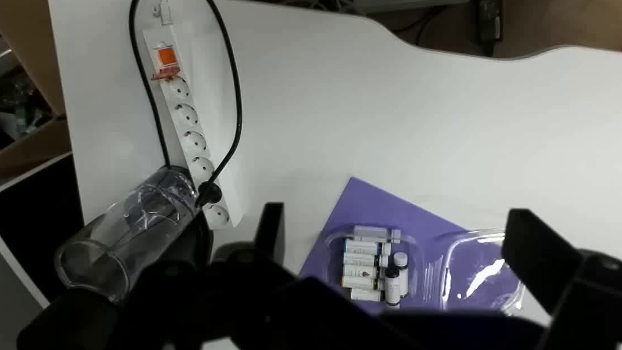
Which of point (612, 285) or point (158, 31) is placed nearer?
point (612, 285)

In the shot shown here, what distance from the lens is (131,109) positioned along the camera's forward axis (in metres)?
0.668

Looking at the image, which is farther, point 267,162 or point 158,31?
point 267,162

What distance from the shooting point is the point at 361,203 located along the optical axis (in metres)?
0.654

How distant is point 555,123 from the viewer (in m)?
0.551

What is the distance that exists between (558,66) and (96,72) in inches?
26.18

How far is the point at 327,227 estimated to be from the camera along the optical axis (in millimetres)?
685

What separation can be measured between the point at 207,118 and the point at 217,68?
2.97 inches

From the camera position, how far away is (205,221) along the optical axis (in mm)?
721

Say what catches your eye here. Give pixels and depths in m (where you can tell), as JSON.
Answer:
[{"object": "white power strip", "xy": [187, 119], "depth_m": 0.617}, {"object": "looping black cable", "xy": [237, 91]}]

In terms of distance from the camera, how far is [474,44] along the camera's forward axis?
1286mm

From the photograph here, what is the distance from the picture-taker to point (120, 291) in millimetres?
519

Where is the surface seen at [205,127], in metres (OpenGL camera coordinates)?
(-0.157, 0.071, -0.619)

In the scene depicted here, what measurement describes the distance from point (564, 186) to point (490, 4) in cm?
81.2

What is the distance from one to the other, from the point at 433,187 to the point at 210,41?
390mm

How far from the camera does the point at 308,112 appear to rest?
0.610 m

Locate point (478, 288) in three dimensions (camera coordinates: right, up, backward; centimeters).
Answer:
(27.9, -18.9, -68.2)

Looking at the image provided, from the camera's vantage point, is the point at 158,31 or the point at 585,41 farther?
the point at 585,41
